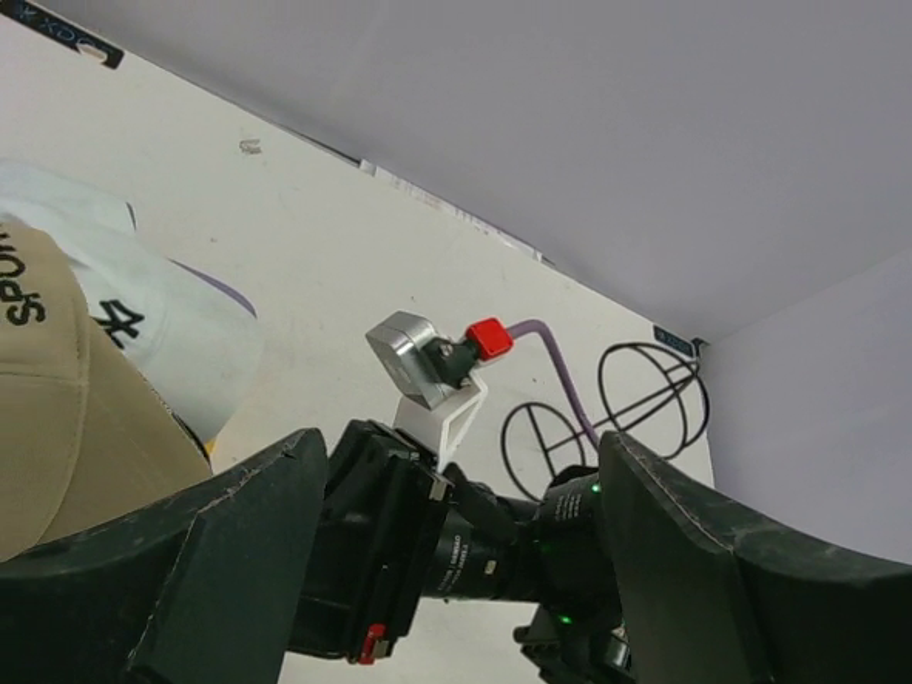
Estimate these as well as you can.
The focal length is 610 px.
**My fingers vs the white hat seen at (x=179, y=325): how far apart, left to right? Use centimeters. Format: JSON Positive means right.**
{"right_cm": -24.1}

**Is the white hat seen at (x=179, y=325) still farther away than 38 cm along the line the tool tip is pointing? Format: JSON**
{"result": false}

